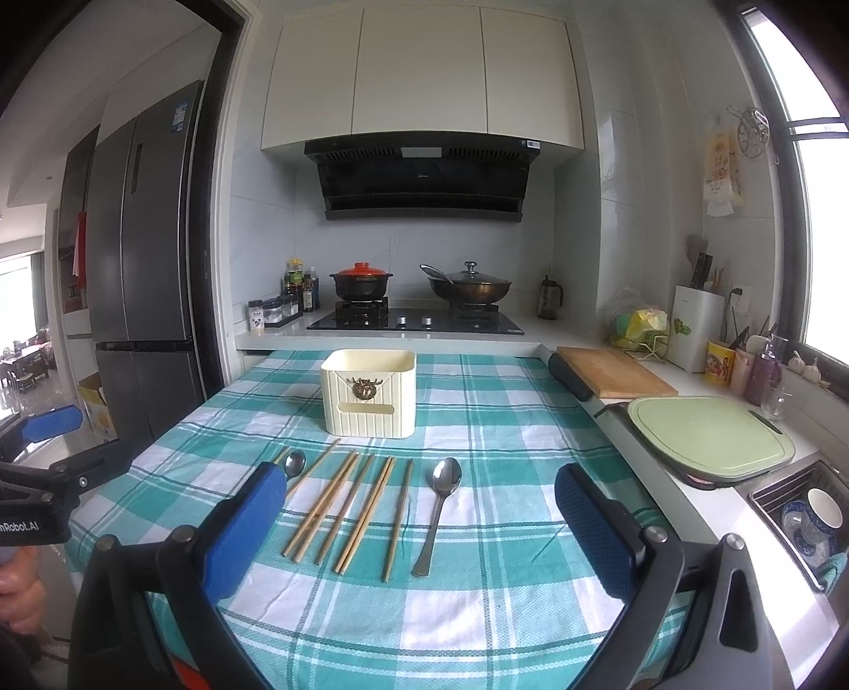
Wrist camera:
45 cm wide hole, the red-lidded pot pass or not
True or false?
True
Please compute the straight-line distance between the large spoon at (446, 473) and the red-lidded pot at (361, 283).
~91.4 cm
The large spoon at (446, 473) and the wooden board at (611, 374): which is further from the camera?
The wooden board
